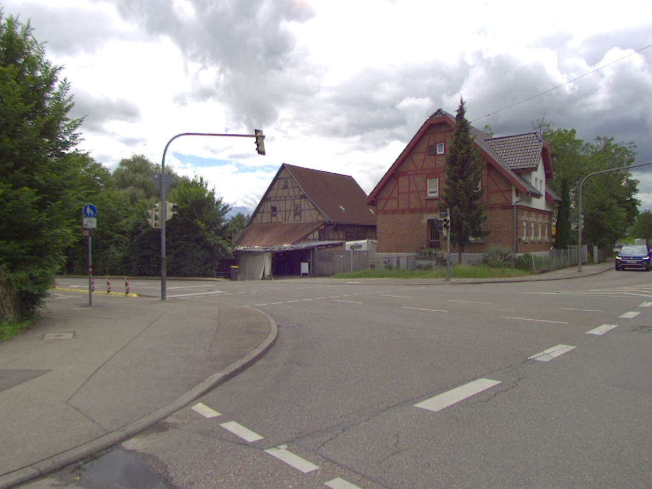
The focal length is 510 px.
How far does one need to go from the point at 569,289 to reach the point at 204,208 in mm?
25343

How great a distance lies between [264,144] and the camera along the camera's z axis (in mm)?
20686

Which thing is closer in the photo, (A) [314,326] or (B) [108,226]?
(A) [314,326]

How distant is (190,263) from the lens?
37.5 metres

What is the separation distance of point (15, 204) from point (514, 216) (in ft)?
97.2

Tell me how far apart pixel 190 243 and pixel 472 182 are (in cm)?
2013

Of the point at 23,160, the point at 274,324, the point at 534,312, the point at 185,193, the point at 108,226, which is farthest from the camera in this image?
the point at 108,226

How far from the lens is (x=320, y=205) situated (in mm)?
50864

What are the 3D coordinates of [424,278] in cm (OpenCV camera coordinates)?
(489, 167, 2584)

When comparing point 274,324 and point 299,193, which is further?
point 299,193

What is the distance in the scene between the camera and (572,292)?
18041 millimetres

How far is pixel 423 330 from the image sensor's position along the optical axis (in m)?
9.59

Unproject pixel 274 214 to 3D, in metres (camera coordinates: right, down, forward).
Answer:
(-5.59, -3.12, 54.04)

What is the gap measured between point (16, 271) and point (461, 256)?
87.9 ft

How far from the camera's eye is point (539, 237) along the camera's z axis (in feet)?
120

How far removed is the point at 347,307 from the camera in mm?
13789

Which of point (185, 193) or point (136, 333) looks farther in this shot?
point (185, 193)

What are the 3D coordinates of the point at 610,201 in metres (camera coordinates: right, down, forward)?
(26.54, -3.86, 49.93)

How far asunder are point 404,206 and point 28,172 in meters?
29.0

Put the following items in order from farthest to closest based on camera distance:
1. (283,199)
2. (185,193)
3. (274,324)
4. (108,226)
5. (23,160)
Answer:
(283,199), (108,226), (185,193), (23,160), (274,324)

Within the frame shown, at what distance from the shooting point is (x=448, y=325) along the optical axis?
10.2 metres

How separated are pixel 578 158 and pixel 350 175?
25.1 m

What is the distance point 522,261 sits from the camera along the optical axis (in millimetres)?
28780
